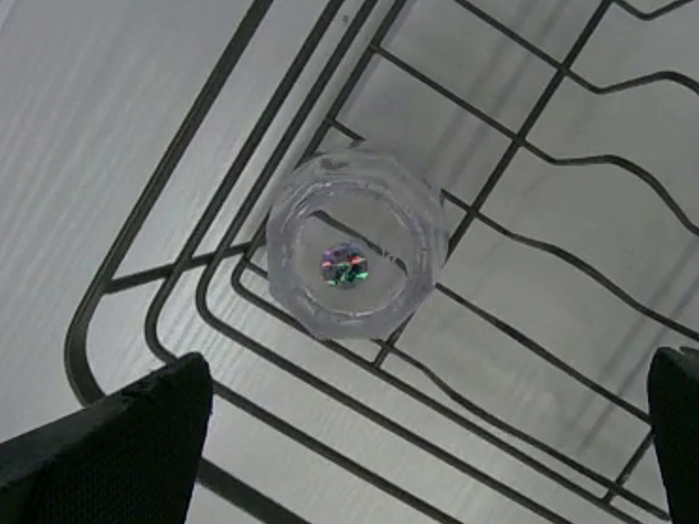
From where the picture was taken, the spot at pixel x=372, y=353 is about 301 mm away.
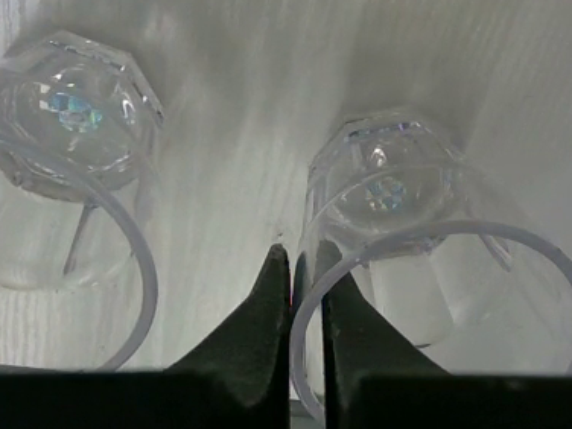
From where the picture was taken, the spot at pixel x=271, y=95 is about 167 mm away.
